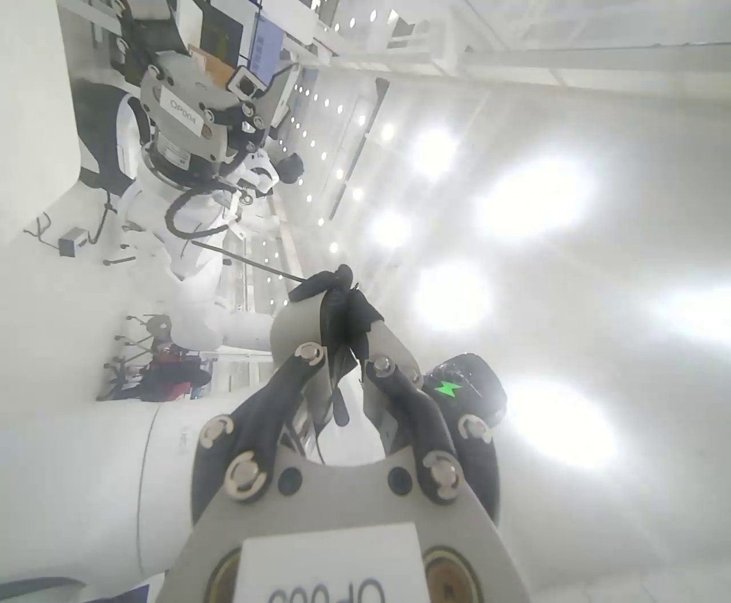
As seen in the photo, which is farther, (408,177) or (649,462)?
(408,177)

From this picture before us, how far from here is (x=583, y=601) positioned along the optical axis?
1650 mm

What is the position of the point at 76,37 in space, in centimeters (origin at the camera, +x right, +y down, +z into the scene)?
(-167.6, -159.2, 154.8)

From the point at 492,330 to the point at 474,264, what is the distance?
74.6 cm

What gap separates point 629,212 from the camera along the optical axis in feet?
6.218

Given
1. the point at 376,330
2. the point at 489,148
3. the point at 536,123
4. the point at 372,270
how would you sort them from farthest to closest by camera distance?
1. the point at 372,270
2. the point at 489,148
3. the point at 536,123
4. the point at 376,330

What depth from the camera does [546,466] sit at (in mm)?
2135

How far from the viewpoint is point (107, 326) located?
2306mm

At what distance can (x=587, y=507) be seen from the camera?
1905 mm

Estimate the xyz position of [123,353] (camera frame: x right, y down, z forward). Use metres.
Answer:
(-2.245, 0.533, 2.509)

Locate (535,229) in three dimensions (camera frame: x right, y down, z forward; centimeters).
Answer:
(170.4, -65.0, 235.4)

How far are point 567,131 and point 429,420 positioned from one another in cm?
324.2

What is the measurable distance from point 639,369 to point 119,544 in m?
2.663

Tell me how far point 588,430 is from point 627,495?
0.523 m

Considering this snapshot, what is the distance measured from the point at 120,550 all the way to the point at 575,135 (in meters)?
3.303

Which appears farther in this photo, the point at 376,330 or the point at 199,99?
the point at 199,99

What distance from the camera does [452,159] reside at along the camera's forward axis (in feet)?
10.489

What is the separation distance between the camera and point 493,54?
7.345 ft

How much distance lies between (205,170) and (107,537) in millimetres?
345

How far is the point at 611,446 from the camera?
5.515 ft

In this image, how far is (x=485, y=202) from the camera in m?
2.730

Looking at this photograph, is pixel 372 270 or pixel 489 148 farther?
pixel 372 270

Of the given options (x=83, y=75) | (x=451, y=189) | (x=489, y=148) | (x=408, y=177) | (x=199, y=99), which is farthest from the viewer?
(x=408, y=177)
